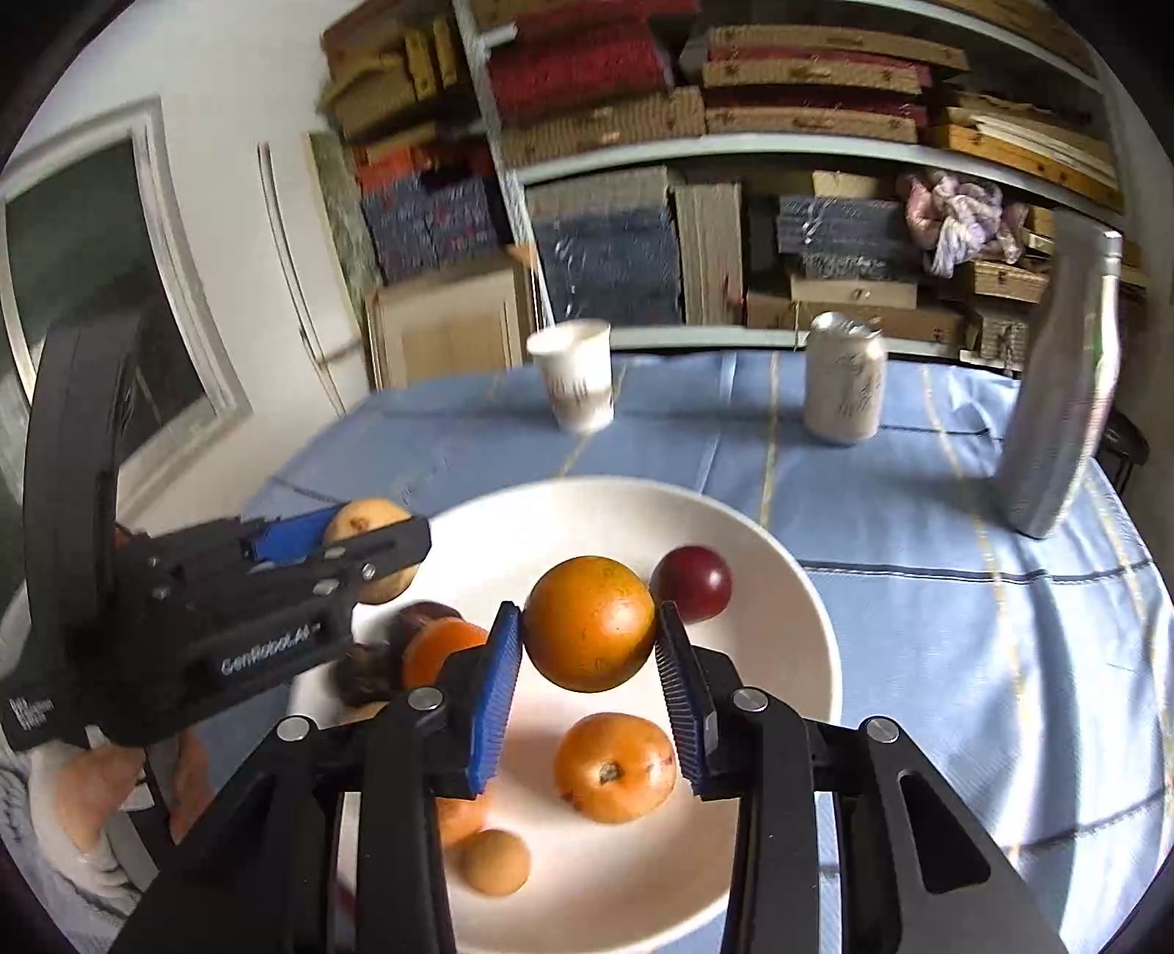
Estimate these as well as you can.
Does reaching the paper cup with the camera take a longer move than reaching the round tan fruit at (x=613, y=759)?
Yes
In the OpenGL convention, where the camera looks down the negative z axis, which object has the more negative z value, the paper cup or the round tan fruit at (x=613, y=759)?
The paper cup
